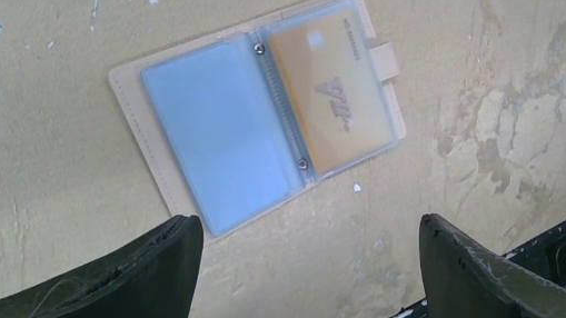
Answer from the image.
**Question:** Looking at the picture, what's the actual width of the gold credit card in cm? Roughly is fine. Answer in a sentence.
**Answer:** It measures about 5 centimetres.

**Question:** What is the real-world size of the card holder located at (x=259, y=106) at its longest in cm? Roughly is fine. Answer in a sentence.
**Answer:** That's around 16 centimetres.

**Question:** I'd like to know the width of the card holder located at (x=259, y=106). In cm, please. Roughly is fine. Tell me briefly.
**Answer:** Just about 10 centimetres.

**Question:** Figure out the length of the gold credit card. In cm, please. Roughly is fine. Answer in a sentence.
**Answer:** It's 9 centimetres long.

